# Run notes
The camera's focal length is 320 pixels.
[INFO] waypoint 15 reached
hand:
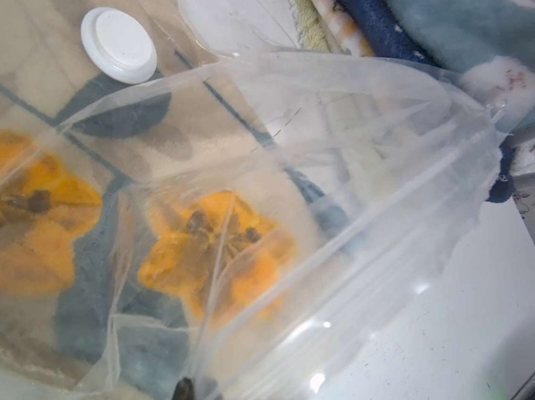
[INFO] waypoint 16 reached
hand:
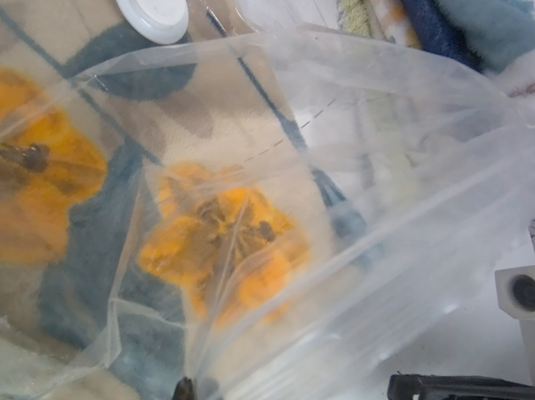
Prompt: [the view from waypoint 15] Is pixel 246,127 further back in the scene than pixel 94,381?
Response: Yes

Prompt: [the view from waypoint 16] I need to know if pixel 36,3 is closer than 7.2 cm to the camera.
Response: No

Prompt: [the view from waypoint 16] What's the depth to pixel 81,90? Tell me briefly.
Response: Estimated at 16.3 cm.

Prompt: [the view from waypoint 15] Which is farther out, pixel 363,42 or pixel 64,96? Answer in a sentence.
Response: Pixel 363,42 is further away.

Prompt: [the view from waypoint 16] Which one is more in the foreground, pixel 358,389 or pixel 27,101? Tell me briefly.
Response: Closer: pixel 27,101

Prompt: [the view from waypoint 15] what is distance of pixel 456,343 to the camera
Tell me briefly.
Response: About 39.0 cm.

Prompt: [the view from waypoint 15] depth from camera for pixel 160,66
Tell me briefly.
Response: Somewhere near 24.8 cm.

